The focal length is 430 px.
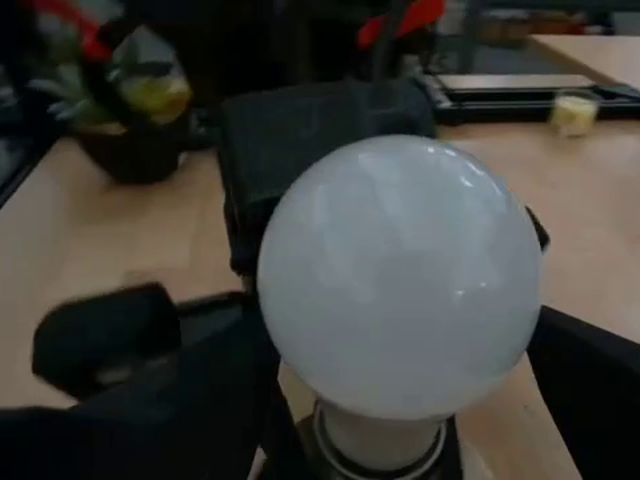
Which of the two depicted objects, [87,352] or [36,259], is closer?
[87,352]

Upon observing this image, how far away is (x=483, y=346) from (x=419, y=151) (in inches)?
1.58

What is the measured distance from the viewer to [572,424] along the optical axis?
8.1 cm

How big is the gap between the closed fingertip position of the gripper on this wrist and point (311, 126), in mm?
58

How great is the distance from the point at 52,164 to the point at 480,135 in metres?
0.443

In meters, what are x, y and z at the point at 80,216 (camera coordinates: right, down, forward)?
(-0.191, -0.019, 0.367)

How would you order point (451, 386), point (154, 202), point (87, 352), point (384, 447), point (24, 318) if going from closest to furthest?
1. point (451, 386)
2. point (384, 447)
3. point (87, 352)
4. point (24, 318)
5. point (154, 202)

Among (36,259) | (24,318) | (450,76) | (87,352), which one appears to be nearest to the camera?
(87,352)

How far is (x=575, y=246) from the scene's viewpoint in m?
0.330

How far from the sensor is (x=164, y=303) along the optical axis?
0.488 feet

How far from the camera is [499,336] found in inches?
3.09

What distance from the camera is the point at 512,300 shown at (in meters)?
0.079

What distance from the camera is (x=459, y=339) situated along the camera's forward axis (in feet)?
0.252

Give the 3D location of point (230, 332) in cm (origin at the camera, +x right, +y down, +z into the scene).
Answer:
(-1.7, 1.8, 8.7)

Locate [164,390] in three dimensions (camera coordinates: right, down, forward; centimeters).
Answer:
(-2.2, 2.2, 6.6)

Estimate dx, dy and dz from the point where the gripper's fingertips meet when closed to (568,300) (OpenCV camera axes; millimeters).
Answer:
(150, 23, 176)

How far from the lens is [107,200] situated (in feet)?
1.263

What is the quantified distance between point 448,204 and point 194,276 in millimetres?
257

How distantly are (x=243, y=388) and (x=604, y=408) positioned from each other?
0.214 feet

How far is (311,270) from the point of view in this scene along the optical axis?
81 millimetres

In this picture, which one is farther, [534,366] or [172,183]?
[172,183]

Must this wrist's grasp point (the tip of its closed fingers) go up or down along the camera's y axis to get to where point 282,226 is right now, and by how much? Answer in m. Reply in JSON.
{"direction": "up", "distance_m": 0.022}

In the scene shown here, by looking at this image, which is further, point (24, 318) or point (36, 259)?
point (36, 259)

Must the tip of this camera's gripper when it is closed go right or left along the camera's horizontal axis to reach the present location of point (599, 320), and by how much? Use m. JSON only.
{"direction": "right", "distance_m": 0.163}

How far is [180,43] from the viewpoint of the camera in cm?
16.0

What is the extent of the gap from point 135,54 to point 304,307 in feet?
1.247

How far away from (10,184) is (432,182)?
43.4cm
